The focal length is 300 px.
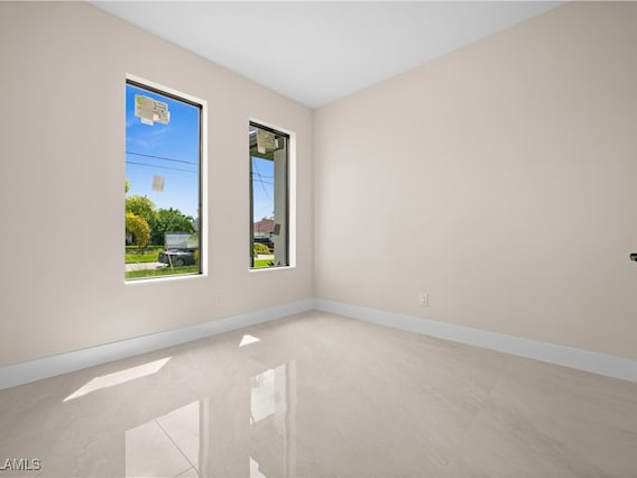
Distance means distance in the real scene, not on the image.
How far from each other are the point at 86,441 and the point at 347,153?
361 cm

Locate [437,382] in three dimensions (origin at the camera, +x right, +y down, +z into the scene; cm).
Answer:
(86, 103, 213)

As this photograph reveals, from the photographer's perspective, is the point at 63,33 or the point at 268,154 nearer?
the point at 63,33

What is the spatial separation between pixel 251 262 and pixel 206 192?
1.02 m

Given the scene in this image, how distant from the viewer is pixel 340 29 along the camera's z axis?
2728 mm

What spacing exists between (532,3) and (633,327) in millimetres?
2634

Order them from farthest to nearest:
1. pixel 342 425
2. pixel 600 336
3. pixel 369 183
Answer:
1. pixel 369 183
2. pixel 600 336
3. pixel 342 425

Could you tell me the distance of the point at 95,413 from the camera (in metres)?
1.75

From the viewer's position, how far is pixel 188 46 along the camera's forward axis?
2.97 metres

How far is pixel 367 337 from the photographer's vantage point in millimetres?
3115

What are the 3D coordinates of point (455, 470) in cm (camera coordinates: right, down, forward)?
(61, 102, 131)

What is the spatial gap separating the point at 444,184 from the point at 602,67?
55.4 inches

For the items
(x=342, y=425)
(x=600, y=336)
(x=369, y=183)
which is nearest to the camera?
(x=342, y=425)

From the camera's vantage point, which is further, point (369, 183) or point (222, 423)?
point (369, 183)

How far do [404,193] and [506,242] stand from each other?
1.16 meters

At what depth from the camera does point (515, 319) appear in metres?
2.64

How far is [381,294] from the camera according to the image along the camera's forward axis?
360 cm

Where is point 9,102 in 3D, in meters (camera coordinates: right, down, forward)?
(-2.15, -0.95, 2.10)

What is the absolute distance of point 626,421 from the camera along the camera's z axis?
1658 mm

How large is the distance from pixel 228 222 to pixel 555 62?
3.36 meters

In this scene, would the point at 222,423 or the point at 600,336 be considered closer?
the point at 222,423

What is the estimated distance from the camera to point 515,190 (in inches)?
105

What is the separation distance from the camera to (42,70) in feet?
7.33
